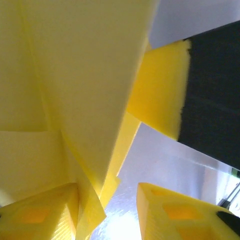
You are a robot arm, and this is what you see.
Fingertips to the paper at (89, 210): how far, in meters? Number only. 0.01
